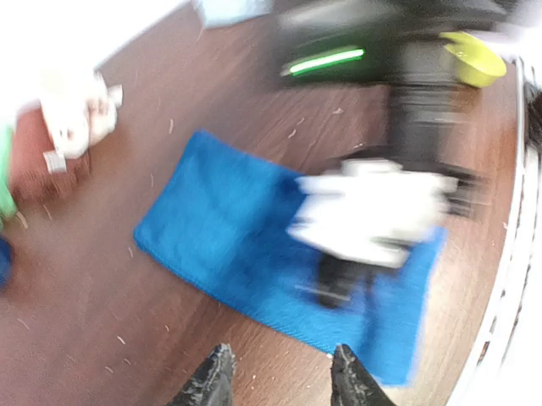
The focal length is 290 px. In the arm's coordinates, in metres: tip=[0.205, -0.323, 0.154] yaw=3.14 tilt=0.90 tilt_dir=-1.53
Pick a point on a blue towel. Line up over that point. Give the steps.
Blue towel: at (215, 226)
Going straight down, the gripper lands at: (289, 351)
Gap right in the image: about -0.069 m
Gap up in the image: about 0.112 m
Image right, in the arm's axes = (cos(yaw), sin(yaw)) = (cos(3.14), sin(3.14)) = (-1.000, 0.002)
Image up, in the arm's axes = (-sin(yaw), cos(yaw)) = (-0.002, -1.000)
Move = gap right * image right + gap up * image up = -0.069 * (-1.000, 0.002) + 0.112 * (-0.002, -1.000) = (0.069, -0.112) m
New position = tip + move = (0.205, -0.323) + (0.069, -0.112) = (0.274, -0.435) m
Length of the move = sqrt(0.069^2 + (-0.112)^2) = 0.132 m
Lined up to begin with (within 0.02 m)? 0.132 >= 0.02, so no
